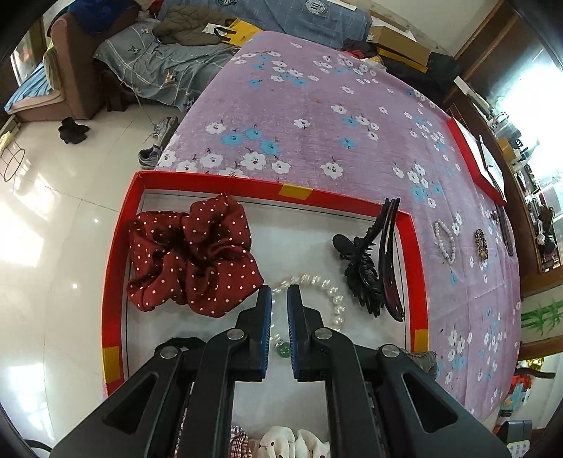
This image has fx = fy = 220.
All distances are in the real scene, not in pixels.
The distance of the point at x=118, y=239 from the point at x=235, y=311 is about 3.8 in.
The straight-line distance between the point at x=366, y=87 and the point at x=170, y=181 is 16.8 in.
Going straight from the point at x=333, y=181 to the point at x=278, y=123 covers 3.8 in.
From the lens, the point at x=333, y=181 is about 8.9 in away.
Measured from the camera, the point at x=221, y=162 sits behind the point at x=235, y=311 by 1.8 in.
